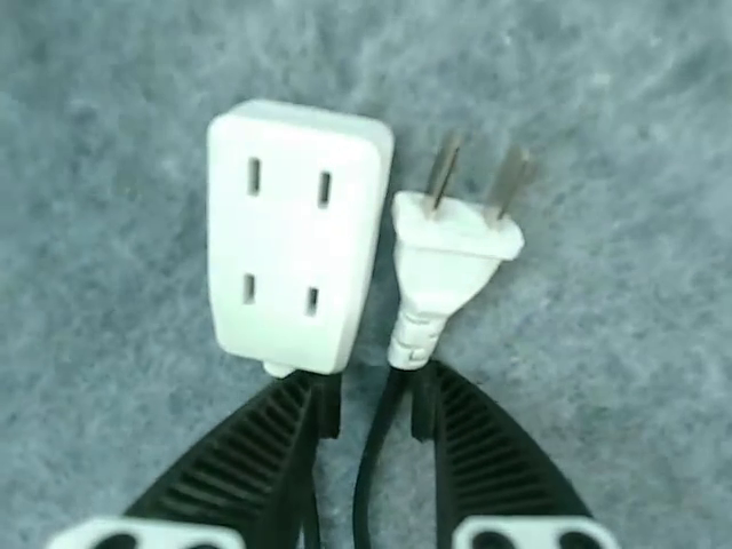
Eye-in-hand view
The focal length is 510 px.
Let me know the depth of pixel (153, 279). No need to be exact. 12 cm
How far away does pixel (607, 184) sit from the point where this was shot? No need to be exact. 9 cm
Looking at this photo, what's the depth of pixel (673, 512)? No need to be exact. 12 cm
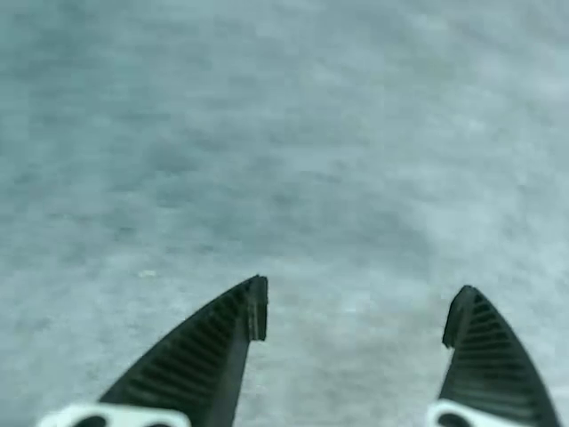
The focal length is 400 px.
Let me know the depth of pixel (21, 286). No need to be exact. 14 cm
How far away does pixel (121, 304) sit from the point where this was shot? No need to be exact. 14 cm
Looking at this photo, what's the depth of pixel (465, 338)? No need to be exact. 9 cm
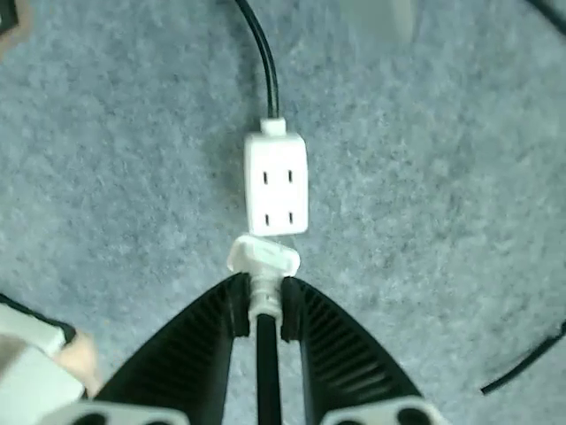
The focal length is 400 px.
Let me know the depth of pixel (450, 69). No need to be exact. 19 cm
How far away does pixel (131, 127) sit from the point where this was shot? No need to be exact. 19 cm
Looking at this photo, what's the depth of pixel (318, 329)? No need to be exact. 10 cm
